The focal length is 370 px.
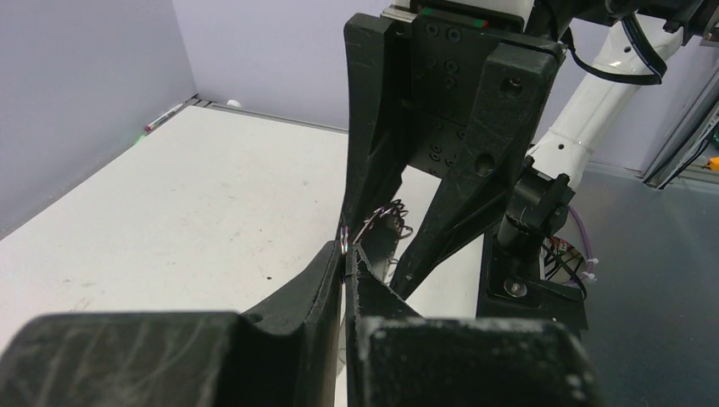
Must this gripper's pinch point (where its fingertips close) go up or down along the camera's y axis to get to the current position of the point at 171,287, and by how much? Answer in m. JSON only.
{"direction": "down", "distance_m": 0.091}

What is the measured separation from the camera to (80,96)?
665mm

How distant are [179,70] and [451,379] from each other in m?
1.01

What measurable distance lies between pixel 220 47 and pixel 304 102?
0.750 feet

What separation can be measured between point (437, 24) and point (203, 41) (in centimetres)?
86.2

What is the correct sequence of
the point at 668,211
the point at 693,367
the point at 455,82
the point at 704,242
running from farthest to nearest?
the point at 668,211 → the point at 704,242 → the point at 693,367 → the point at 455,82

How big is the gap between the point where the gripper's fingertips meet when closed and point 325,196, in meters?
0.50

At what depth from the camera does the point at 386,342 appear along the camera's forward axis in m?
0.03

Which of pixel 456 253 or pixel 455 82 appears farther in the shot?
pixel 456 253

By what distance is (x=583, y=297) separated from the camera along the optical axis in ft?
1.62

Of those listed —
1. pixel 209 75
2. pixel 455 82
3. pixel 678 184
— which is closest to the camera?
pixel 455 82

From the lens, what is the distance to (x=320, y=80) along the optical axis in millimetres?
814

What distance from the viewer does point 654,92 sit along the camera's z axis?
62.5 cm

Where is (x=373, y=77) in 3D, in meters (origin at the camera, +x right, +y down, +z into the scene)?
(0.007, -0.057, 0.160)

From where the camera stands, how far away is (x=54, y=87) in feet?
2.03

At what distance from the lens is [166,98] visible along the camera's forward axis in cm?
86.1

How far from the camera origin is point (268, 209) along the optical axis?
0.62 m

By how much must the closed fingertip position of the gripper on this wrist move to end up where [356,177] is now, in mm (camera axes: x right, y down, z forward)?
(5, -32, 31)

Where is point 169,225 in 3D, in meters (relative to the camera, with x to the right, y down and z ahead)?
(-0.300, 0.029, 0.584)

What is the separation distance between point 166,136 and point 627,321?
34.41 inches

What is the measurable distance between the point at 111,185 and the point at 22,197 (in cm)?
13.2

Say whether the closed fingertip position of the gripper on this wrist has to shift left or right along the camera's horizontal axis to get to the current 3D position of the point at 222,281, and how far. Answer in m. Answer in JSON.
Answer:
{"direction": "left", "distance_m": 0.182}

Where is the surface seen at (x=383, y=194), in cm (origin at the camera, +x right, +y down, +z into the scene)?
(1.4, -0.7, 20.2)

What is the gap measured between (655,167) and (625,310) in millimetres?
338

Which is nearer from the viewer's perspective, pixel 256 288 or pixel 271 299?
pixel 271 299

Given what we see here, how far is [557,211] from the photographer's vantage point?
448mm

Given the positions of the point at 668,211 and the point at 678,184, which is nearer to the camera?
the point at 668,211
